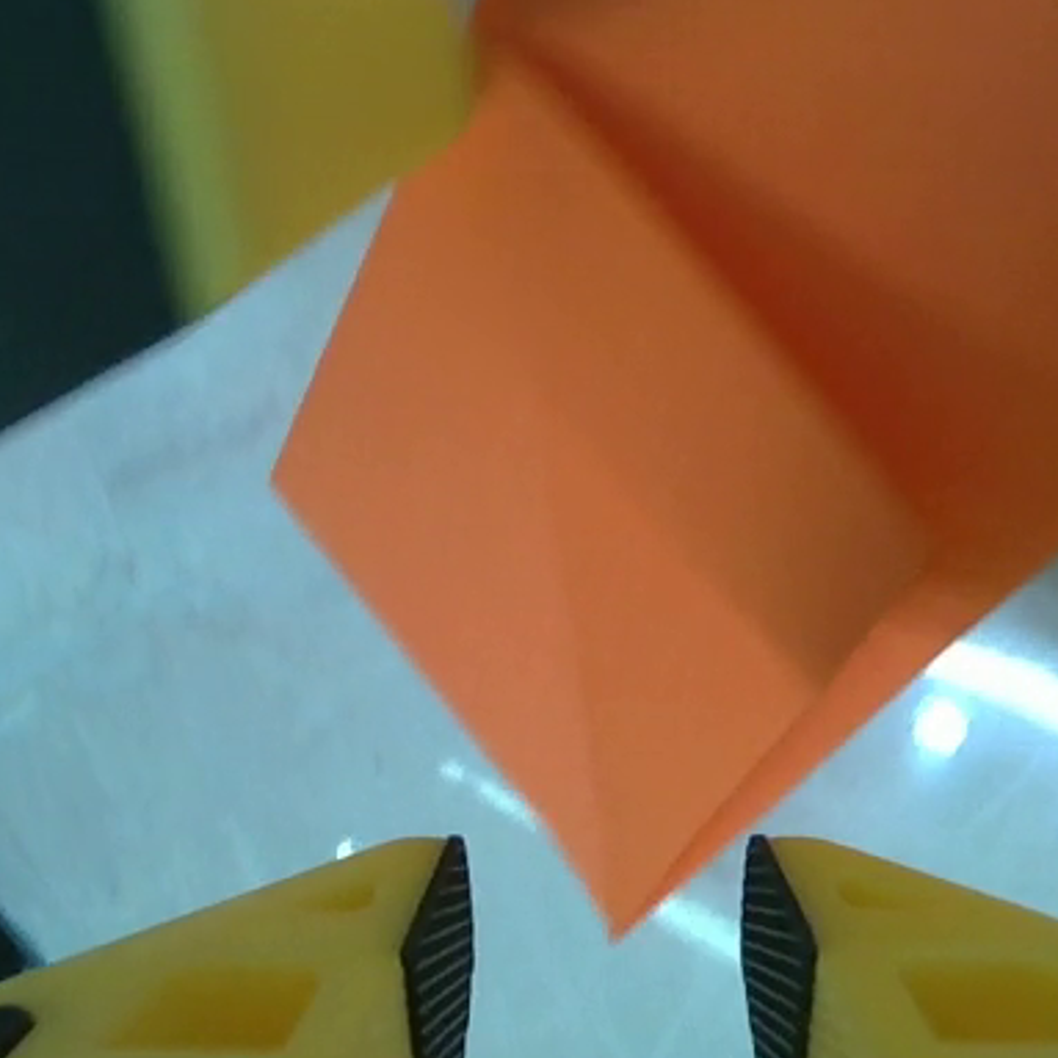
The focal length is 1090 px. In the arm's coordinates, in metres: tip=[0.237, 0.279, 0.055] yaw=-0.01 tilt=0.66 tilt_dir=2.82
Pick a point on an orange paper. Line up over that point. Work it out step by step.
Orange paper: at (912, 161)
Going straight down, the gripper lands at: (838, 692)
Error right in the image ≈ 0.005 m
Error up in the image ≈ 0.060 m
Image right, in the arm's axes = (cos(yaw), sin(yaw)) = (cos(-0.01), sin(-0.01)) = (1.000, -0.010)
Image up, in the arm's axes = (-sin(yaw), cos(yaw)) = (0.010, 1.000)
Move = error right * image right + error up * image up = 0.005 * (1.000, -0.010) + 0.060 * (0.010, 1.000) = (0.006, 0.060) m
Target = tip + move = (0.237, 0.279) + (0.006, 0.060) = (0.243, 0.339) m
Length of the move = sqrt(0.006^2 + 0.060^2) = 0.060 m
Lined up to begin with (within 0.02 m)? 0.060 >= 0.02, so no
